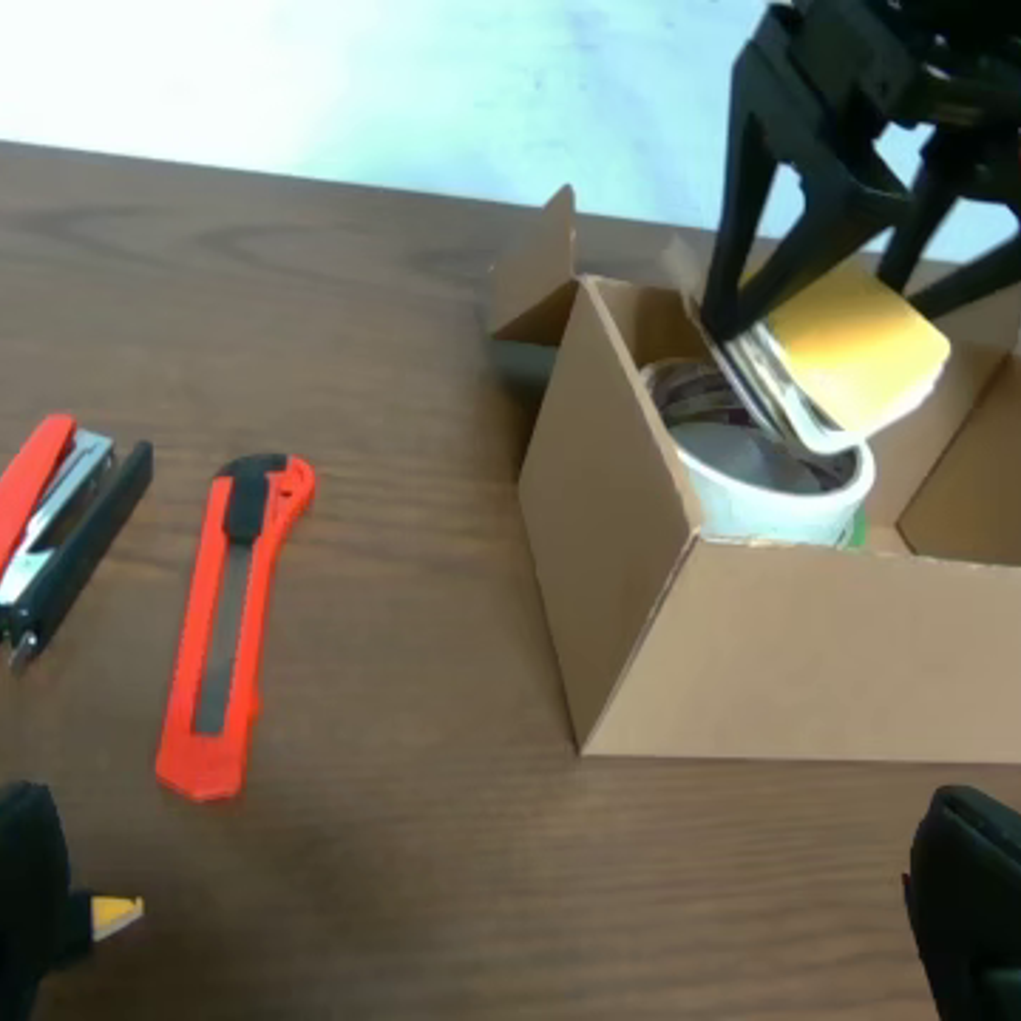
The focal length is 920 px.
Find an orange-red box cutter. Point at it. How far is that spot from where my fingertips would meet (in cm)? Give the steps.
Where the fingertips would meet: at (473, 838), depth ≈ 9.5 cm
Orange-red box cutter: at (262, 492), depth ≈ 33.8 cm
Ahead = object depth - fingertip depth = 33.8 - 9.5 = 24.3 cm
Right of the fingertips ≈ -8.0 cm
Down from the fingertips ≈ -4.1 cm
Distance = √(ahead² + right² + down²) = √(24.3² + (-8.0)² + (-4.1)²) = 25.9 cm
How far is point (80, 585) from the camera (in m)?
0.292
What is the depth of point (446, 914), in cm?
24.3
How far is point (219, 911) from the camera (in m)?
0.229
